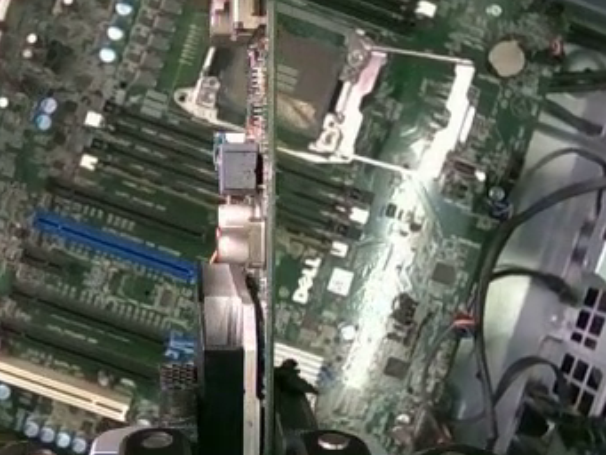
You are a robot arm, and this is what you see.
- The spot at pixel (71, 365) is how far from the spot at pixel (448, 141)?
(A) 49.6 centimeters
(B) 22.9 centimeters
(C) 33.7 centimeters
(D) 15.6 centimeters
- B
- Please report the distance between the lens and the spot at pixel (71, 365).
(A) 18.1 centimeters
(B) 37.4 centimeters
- B
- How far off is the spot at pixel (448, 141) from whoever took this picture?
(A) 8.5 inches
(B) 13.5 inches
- B
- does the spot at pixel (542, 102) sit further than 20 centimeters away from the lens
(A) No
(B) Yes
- B
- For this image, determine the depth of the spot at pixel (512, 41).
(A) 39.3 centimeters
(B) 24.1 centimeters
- A
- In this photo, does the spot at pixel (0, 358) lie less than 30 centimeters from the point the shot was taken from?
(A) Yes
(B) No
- B
